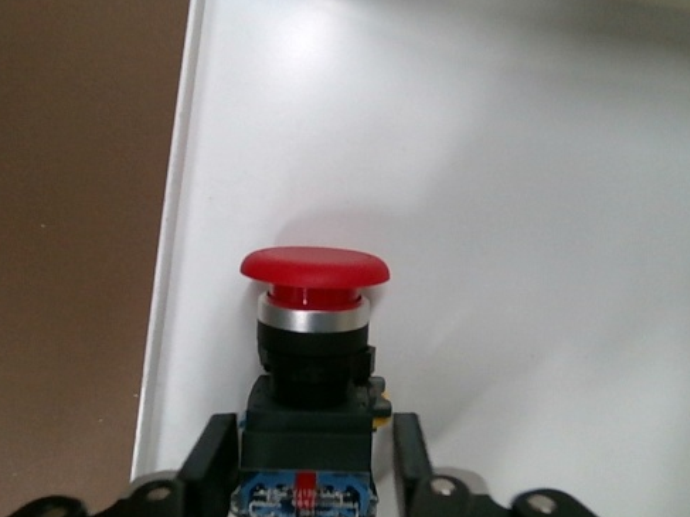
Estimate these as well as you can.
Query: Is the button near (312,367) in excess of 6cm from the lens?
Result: yep
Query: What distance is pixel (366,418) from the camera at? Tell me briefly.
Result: The depth of pixel (366,418) is 13.6cm.
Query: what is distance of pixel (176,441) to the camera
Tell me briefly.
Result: From the lens, pixel (176,441) is about 16.1cm away.
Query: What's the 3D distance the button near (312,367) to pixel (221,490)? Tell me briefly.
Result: The button near (312,367) and pixel (221,490) sit about 4.1cm from each other.
